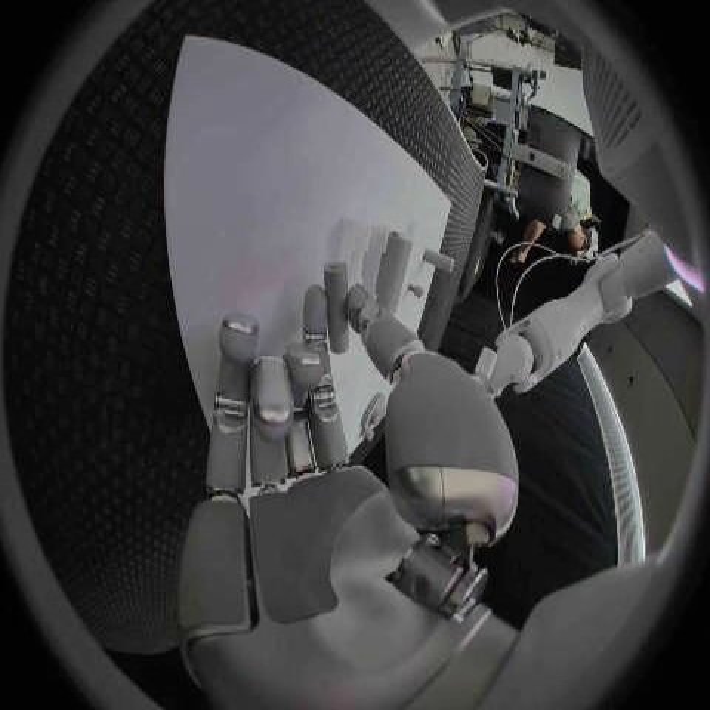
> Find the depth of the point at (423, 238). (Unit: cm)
24.6 centimetres
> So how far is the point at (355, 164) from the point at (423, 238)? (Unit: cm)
16.3 centimetres
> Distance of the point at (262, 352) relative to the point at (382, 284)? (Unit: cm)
11.1 centimetres
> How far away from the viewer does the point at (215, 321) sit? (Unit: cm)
9.2 centimetres
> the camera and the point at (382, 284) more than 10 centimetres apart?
Yep
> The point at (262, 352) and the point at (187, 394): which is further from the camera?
The point at (262, 352)
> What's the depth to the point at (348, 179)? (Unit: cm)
12.0 centimetres
